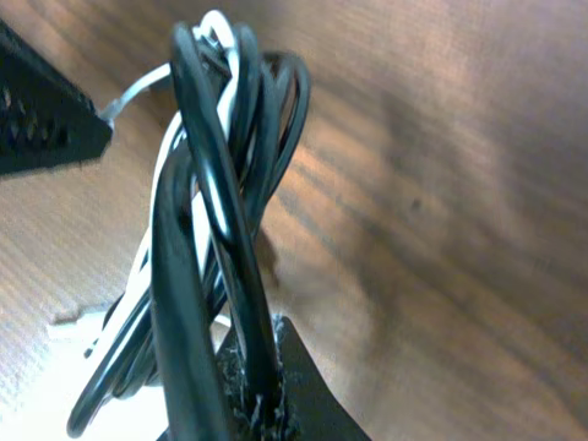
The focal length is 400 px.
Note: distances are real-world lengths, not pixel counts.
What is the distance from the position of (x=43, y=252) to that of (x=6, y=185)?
0.147 ft

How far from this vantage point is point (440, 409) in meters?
0.160

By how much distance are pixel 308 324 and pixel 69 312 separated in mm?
112

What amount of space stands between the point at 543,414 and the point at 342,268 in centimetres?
9.0

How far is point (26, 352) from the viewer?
174 millimetres

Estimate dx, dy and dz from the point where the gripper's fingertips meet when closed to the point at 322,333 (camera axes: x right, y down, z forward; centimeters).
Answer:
(2.2, 1.3, 7.4)

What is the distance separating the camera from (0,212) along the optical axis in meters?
0.190

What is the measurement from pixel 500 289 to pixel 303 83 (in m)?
0.123

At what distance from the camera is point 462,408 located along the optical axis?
0.160 meters

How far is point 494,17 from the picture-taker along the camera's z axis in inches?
7.68

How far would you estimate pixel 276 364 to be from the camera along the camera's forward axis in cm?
7.5

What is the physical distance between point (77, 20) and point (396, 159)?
192 mm

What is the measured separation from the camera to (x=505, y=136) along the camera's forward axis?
18.2cm

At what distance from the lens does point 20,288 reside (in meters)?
0.181

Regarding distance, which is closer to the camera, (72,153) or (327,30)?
(72,153)

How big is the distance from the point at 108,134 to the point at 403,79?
5.29 inches

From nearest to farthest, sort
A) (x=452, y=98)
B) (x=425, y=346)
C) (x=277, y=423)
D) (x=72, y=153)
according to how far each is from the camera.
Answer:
(x=277, y=423)
(x=72, y=153)
(x=425, y=346)
(x=452, y=98)

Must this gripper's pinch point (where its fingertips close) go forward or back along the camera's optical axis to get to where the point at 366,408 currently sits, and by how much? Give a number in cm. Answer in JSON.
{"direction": "forward", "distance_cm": 6.7}

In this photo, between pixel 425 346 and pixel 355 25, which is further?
pixel 355 25

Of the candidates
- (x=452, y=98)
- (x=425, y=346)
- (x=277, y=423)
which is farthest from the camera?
(x=452, y=98)

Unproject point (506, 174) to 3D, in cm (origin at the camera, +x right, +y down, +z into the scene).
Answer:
(9.0, -2.0, 17.9)

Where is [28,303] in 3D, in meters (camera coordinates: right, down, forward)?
(-0.128, 0.040, 0.179)

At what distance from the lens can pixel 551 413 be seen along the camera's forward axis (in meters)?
0.158

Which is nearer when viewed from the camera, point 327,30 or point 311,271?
point 311,271

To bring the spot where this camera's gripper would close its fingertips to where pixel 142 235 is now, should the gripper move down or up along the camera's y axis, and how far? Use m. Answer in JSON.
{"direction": "up", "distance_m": 0.027}

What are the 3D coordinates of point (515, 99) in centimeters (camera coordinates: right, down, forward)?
(9.7, -5.4, 18.6)

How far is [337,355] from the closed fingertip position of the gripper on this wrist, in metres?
0.080
